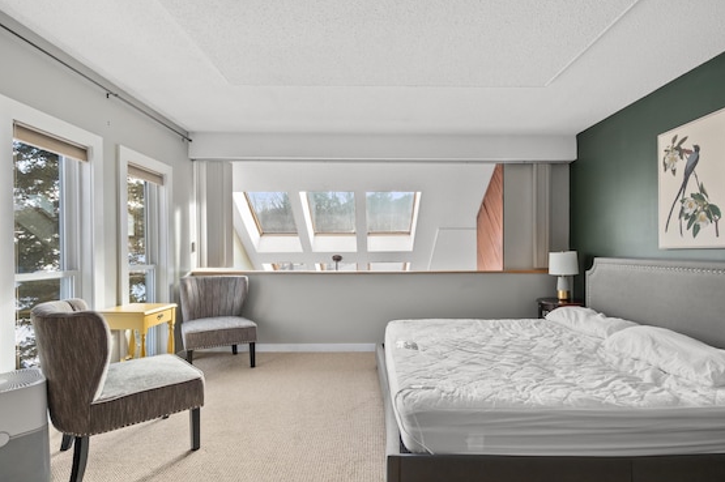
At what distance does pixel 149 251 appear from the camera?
404 cm

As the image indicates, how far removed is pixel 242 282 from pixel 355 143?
75.5 inches

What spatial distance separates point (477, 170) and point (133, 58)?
3940 mm

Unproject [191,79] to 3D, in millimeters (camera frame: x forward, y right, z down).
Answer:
(3102, -1241, -1176)

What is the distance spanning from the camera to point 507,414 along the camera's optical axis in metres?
1.81

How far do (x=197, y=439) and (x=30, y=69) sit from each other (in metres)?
2.35

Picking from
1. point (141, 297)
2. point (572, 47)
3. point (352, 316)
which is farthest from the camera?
point (352, 316)

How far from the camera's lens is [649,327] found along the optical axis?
2678 millimetres

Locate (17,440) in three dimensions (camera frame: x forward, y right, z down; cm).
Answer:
(185, -151, 88)

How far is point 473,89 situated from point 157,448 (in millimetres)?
3219

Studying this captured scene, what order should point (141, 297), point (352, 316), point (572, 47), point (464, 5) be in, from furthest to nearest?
point (352, 316) > point (141, 297) > point (572, 47) > point (464, 5)

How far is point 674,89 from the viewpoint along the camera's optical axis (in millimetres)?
2999

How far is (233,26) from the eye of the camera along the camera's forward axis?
2.31 meters

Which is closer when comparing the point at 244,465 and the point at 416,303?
the point at 244,465

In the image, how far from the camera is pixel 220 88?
3.27m

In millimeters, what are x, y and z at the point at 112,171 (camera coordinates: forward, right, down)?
(3311, -1933, -535)

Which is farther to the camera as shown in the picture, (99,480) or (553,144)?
(553,144)

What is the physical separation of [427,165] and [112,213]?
344cm

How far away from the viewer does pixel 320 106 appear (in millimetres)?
3651

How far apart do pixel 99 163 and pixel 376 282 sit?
277cm

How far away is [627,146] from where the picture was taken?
11.8ft

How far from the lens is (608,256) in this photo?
3886 millimetres

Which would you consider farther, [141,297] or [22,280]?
[141,297]
